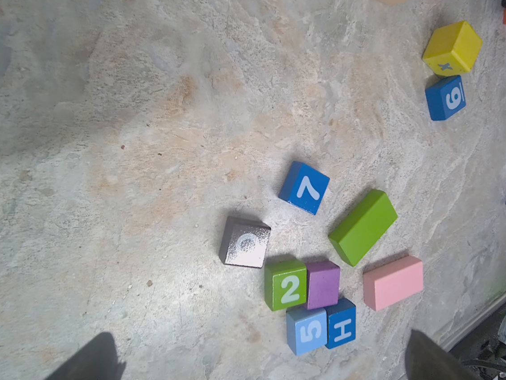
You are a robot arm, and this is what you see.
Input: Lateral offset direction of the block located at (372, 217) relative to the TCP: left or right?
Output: right
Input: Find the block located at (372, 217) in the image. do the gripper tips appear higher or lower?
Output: lower
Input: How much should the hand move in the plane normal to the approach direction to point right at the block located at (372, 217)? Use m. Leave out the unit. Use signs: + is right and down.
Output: (0.091, 0.059)
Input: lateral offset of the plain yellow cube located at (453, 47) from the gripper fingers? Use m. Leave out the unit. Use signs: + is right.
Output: 0.157
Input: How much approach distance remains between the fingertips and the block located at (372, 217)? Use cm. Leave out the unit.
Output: 14.5
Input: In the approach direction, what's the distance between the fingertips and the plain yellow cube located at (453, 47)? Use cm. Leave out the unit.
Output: 20.1
